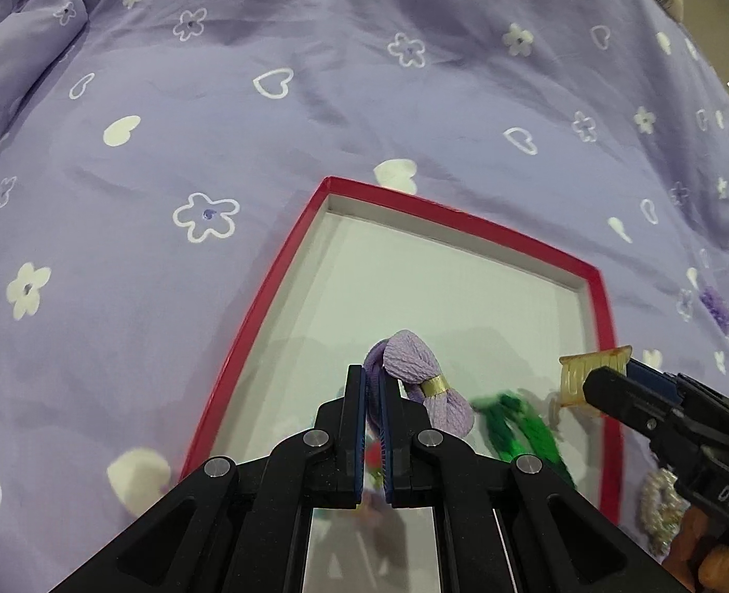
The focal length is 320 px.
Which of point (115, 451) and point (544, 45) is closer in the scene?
point (115, 451)

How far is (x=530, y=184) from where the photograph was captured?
24.7 centimetres

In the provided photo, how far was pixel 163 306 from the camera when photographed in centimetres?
14.7

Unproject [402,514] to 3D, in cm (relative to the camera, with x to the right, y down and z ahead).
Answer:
(1.7, 10.2, 12.5)

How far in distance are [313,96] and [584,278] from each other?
0.266 metres

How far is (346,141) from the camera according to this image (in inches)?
9.20

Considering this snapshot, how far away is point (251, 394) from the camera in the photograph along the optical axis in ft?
0.471

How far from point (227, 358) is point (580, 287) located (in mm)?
245

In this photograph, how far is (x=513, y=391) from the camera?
167 mm

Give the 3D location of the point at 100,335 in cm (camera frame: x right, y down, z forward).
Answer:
(-14.3, 2.1, 12.9)

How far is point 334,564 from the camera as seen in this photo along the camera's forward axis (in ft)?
0.354

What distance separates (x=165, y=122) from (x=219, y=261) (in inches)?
6.00

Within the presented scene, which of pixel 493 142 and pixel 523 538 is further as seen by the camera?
pixel 493 142

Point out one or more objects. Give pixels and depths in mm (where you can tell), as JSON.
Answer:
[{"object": "green braided band", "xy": [519, 425]}, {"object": "red-rimmed tray", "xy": [260, 316], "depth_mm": 149}, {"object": "rolled pillow", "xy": [26, 40]}, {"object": "lilac knitted bow", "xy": [418, 379], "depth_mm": 117}, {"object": "pearly white scrunchie", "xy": [657, 509]}]

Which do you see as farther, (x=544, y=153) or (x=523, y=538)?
(x=544, y=153)

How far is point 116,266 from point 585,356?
26.3cm

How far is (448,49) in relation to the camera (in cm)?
25.9

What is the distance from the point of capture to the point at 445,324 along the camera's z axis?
0.603ft
